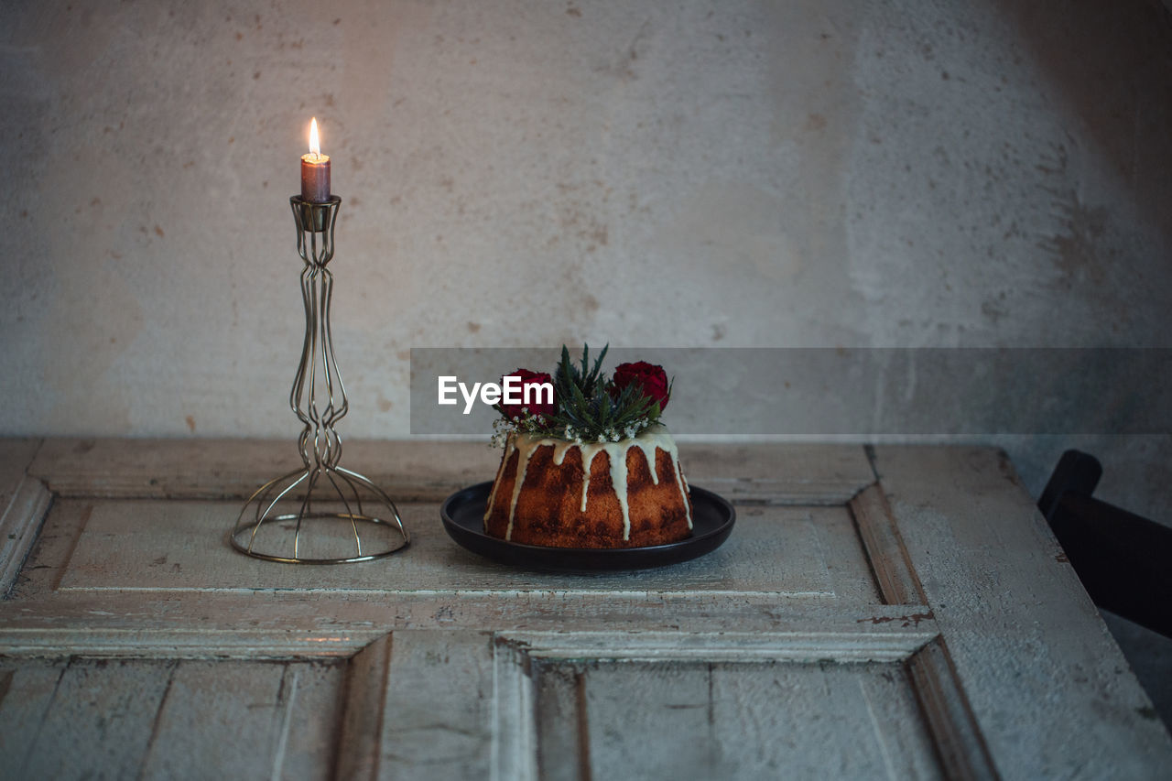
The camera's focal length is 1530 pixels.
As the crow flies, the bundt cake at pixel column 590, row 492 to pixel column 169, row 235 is two feet.
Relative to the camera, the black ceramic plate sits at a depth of four feet.
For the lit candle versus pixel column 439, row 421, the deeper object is pixel column 439, row 421.
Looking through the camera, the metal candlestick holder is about five feet away.
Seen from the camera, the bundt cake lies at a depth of four feet.
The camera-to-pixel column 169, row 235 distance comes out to five feet.
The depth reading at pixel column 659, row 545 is four feet.
